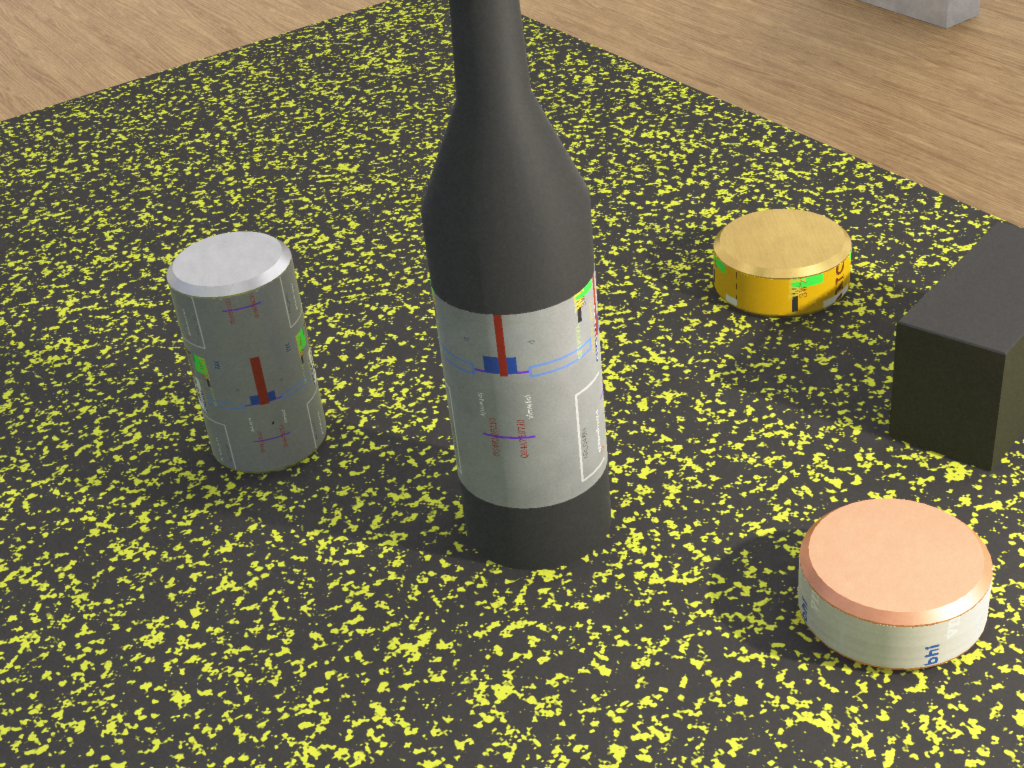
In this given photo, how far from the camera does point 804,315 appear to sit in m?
0.875

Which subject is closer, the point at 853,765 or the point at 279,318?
the point at 853,765

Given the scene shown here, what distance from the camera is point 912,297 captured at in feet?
2.896

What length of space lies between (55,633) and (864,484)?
0.417 m

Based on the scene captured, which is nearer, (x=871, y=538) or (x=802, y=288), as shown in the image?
(x=871, y=538)

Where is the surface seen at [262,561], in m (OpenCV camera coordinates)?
(-0.129, 0.091, 0.732)

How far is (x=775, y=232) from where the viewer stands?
0.894 metres

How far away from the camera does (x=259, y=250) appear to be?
75.2cm

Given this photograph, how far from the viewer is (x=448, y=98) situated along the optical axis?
1205 millimetres

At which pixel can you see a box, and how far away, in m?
(965, 356), 0.712 m

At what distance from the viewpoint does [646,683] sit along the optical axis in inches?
25.16

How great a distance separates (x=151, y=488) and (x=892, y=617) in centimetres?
40.9

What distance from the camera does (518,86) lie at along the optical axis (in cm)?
59.1

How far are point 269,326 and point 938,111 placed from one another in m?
2.241

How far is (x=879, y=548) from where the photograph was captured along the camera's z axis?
0.647 meters

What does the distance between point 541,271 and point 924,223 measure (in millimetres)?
438

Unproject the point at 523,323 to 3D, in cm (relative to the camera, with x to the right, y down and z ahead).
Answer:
(0.5, -2.7, 62.6)

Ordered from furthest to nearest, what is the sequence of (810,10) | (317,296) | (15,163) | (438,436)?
(810,10) > (15,163) > (317,296) > (438,436)
